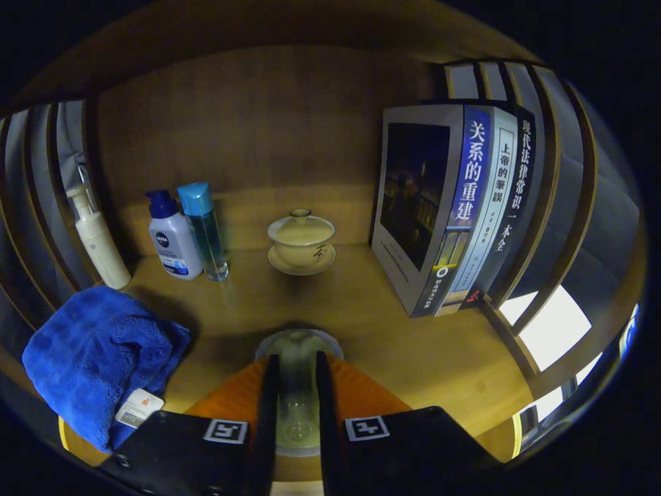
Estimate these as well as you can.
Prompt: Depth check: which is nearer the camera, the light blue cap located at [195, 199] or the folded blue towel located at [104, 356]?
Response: The folded blue towel, I think.

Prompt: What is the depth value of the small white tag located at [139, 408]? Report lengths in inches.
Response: It's 4 inches away.

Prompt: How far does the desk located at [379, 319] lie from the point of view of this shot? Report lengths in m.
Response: The desk located at [379, 319] sits about 0.25 meters away.

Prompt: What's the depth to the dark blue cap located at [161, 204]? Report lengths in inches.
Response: It's about 9 inches away.

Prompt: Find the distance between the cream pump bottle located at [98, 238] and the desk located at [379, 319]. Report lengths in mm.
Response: Best guess: 383 millimeters.

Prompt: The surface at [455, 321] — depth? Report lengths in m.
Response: The depth is 0.25 meters.

